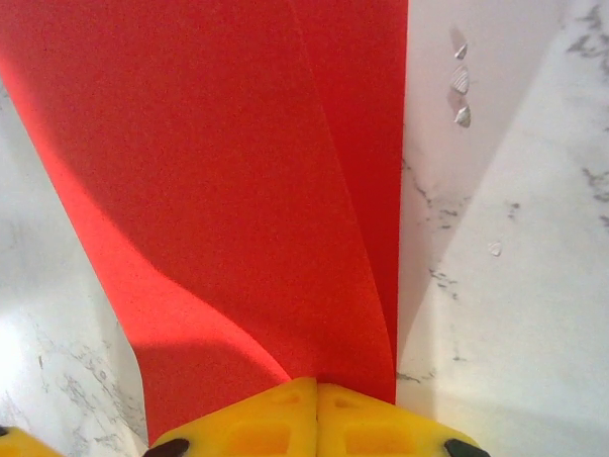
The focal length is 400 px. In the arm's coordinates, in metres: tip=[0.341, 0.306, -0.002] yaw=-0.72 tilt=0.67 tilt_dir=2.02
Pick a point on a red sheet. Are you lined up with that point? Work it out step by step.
Red sheet: pixel (173, 115)
Going straight down, the gripper lands at: (324, 396)
Gap right in the picture ≈ -0.043 m
Gap up in the picture ≈ 0.067 m
Picture right, in the arm's axes = (cos(yaw), sin(yaw)) = (cos(-0.72), sin(-0.72)) = (0.752, -0.659)
Picture up, in the arm's axes = (-sin(yaw), cos(yaw)) = (0.659, 0.752)
Move = gap right × picture right + gap up × picture up = -0.043 × (0.752, -0.659) + 0.067 × (0.659, 0.752) = (0.012, 0.079) m
Goal = tip + move = (0.341, 0.306) + (0.012, 0.079) = (0.353, 0.385) m
Length of the move = √(0.012² + 0.079²) = 0.080 m
Lined up (within 0.02 m)? 0.080 ≥ 0.02, so no
